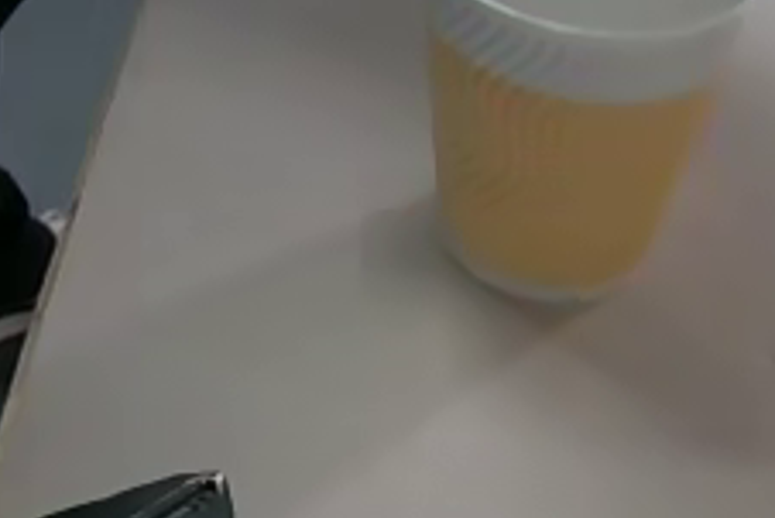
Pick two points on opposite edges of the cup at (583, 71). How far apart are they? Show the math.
Actual span ≈ 6.2 cm
Edges: (429, 83), (720, 62)
Span in the image = √((720 - 429)² + (83 - 62)²) = 292 px
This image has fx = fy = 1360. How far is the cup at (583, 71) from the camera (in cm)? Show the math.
Distance from the camera = focal length · actual span / span in the image = 1360 · 6.2 / 292 = 28.9 cm
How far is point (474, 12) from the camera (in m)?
0.267
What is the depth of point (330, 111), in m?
0.365
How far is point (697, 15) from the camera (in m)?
0.298
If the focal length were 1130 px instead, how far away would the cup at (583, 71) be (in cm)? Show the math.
Distance from the camera = focal length · actual span / span in the image = 1130 · 6.2 / 292 = 24.0 cm
